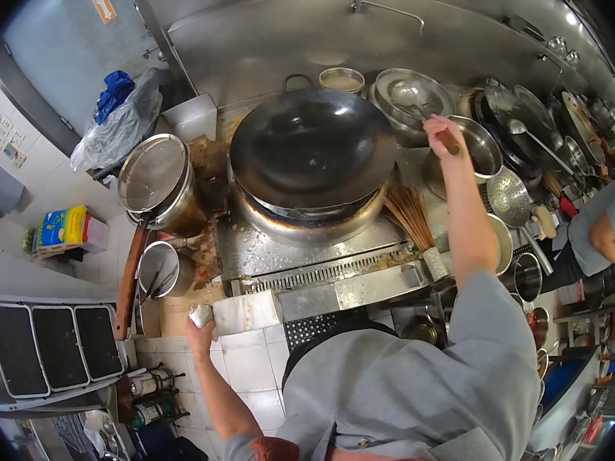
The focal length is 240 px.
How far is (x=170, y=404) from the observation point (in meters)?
0.925

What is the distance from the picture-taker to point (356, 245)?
2.318 ft

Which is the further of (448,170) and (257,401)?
(257,401)

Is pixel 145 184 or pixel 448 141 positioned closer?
pixel 448 141

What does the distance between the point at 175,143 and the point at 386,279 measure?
672 mm

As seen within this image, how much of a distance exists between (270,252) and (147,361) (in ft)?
4.255

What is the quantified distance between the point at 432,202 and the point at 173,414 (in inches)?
67.09

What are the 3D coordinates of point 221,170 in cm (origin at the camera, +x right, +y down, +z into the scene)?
(-29.9, -21.1, 76.9)

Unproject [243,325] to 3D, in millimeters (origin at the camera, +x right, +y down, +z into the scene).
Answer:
(-166, 247, 566)

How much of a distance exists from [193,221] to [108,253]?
1.343m

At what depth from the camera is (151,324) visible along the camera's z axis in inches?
22.29

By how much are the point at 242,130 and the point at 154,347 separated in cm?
148.6

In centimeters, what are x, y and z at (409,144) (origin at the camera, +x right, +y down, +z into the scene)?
(37.9, -32.0, 77.3)

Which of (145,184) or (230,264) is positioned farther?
(230,264)

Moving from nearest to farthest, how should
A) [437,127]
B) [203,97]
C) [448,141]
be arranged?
[448,141] → [437,127] → [203,97]

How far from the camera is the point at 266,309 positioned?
1.889 feet

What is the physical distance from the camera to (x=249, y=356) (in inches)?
46.45

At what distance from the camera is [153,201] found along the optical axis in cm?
48.3

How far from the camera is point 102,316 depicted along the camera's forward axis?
746 millimetres

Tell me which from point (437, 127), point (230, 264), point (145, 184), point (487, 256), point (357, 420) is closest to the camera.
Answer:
point (357, 420)

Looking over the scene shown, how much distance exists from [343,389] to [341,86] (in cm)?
100.9

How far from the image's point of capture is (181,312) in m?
0.586

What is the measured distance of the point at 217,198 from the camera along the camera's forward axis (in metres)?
0.741
